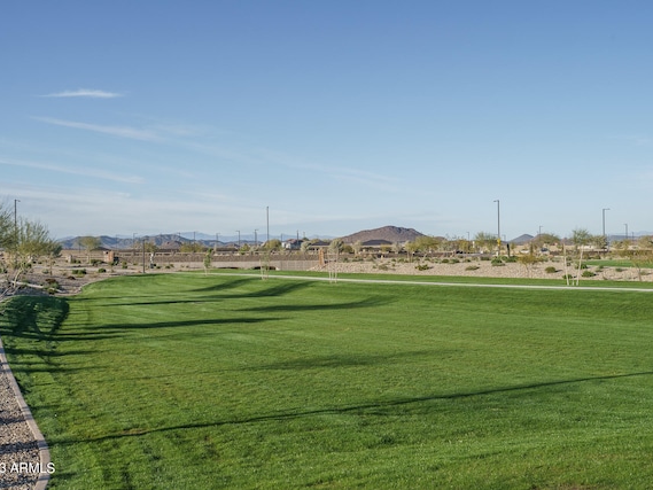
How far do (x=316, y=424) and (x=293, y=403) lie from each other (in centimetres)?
146

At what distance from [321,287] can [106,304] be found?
1337cm

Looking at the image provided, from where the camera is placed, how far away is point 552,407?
35.4 ft

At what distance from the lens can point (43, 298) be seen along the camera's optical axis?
34.9 meters

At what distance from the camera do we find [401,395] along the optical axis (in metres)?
11.9

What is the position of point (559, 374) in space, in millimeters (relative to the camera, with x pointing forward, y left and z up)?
(13731, -5075, -2827)

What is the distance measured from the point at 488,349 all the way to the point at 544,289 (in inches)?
597

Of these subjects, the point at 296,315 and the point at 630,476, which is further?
the point at 296,315

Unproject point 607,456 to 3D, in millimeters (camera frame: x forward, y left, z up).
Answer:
(7529, -3364, -2528)

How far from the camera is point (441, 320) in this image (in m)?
24.4

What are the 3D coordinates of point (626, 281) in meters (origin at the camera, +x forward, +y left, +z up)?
(36.55, -17.41, -2.14)

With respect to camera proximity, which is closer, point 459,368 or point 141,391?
point 141,391

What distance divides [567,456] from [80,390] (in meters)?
9.19

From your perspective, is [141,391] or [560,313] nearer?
[141,391]

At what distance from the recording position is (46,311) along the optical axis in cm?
2897

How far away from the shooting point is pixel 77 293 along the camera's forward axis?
46.7 meters

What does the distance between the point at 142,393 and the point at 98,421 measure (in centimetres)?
209

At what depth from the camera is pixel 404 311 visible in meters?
28.0

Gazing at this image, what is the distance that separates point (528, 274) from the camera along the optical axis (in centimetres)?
4718

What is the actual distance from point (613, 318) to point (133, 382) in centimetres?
1830

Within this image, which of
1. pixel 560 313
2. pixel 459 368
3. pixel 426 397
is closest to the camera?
pixel 426 397

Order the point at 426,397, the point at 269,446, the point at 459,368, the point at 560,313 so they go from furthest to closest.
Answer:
the point at 560,313 → the point at 459,368 → the point at 426,397 → the point at 269,446

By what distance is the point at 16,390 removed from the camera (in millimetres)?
12186
